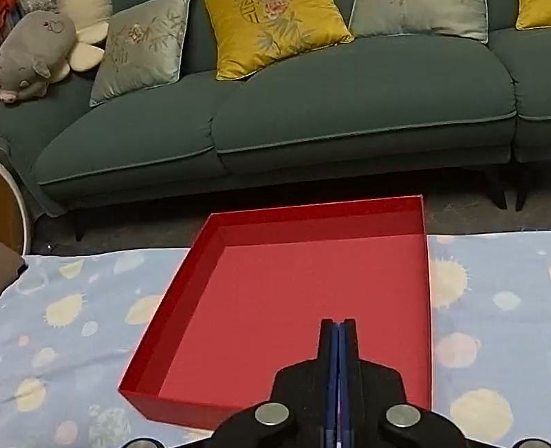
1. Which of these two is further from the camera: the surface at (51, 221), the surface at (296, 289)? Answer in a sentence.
Checking the surface at (51, 221) against the surface at (296, 289), the farther from the camera turns out to be the surface at (51, 221).
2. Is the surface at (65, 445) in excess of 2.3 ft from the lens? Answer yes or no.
no
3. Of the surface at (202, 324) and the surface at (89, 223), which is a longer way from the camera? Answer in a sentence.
Of the surface at (202, 324) and the surface at (89, 223), the one with the larger depth is the surface at (89, 223).
